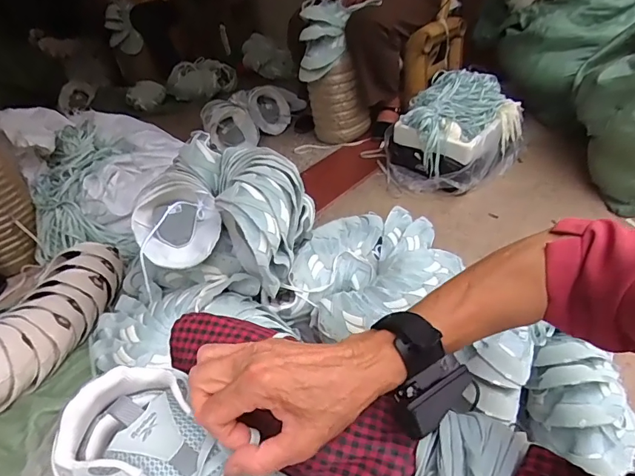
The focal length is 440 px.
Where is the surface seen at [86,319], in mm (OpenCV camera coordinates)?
(-481, 170, 916)

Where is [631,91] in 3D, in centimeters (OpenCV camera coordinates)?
(79.3, -37.1, 111.8)

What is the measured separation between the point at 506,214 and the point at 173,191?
35.31 inches

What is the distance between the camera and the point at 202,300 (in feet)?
2.753

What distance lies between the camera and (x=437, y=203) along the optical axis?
131.9cm

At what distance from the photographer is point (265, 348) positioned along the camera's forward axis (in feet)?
1.036

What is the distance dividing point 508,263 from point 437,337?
9.5cm

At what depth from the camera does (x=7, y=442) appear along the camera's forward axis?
776 millimetres

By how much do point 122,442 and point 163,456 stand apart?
3.2 cm

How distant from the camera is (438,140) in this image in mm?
1245

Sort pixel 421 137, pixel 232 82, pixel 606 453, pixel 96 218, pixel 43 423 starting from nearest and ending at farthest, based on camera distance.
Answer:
pixel 606 453, pixel 43 423, pixel 96 218, pixel 421 137, pixel 232 82

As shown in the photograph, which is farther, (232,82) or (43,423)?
(232,82)

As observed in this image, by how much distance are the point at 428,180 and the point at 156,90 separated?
1498 mm

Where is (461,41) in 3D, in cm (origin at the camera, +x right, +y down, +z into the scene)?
(53.9, -73.7, 165.6)

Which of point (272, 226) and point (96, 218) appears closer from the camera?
point (272, 226)

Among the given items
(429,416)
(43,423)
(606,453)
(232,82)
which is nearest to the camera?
(429,416)

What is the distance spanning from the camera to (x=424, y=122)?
126.5cm

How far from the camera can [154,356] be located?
29.46 inches

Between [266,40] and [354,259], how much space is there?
1723mm

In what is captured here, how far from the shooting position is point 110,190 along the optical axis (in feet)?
3.882

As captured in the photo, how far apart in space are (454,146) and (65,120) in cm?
117.3

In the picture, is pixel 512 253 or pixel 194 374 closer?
pixel 194 374

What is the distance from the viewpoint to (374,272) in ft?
3.105
